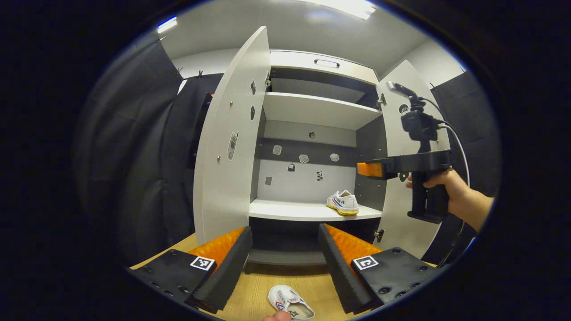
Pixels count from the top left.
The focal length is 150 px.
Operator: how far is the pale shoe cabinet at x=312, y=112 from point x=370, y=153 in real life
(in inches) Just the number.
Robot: 13.6
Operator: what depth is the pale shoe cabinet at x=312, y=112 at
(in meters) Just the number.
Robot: 0.591
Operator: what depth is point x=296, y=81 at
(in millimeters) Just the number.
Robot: 583
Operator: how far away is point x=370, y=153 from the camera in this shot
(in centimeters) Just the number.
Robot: 57.5
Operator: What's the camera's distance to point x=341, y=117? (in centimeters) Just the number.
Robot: 59.7
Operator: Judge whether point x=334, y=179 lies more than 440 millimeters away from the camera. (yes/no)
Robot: yes
